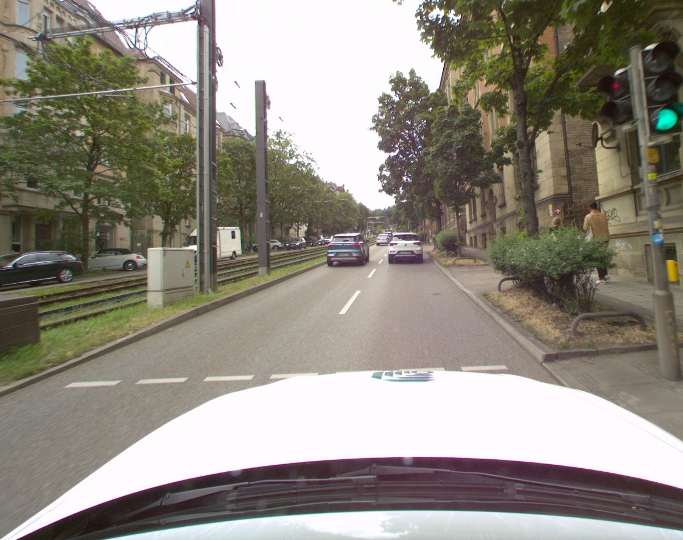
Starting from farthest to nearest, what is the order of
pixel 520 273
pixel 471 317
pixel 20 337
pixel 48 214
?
pixel 48 214 → pixel 471 317 → pixel 520 273 → pixel 20 337

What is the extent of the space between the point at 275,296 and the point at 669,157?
9.47m

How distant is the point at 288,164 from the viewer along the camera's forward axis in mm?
47435

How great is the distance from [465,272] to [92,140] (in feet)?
71.5

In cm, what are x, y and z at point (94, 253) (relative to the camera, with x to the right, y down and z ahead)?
(-1477, -115, 2571)

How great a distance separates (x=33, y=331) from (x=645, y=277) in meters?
10.6

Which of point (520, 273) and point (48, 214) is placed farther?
point (48, 214)

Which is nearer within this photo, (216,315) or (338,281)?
(216,315)

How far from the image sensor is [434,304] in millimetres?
7954

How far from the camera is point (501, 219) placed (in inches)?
727

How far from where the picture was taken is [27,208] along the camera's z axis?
992 inches

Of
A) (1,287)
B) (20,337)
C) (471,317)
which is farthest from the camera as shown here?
(1,287)

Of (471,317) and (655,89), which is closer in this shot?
(655,89)

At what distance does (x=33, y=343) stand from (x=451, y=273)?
420 inches

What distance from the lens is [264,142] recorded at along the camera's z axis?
1398 cm

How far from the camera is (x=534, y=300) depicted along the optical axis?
6.17 meters

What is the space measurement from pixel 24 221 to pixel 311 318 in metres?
27.1

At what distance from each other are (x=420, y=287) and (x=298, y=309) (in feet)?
12.6

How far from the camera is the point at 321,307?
834 cm

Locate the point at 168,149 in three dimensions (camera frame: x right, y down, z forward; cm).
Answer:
(-1259, -894, 2951)

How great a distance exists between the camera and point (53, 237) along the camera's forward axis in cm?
2820

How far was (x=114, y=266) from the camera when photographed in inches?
1026

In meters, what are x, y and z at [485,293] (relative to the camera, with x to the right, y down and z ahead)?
(3.15, 0.50, 7.93)
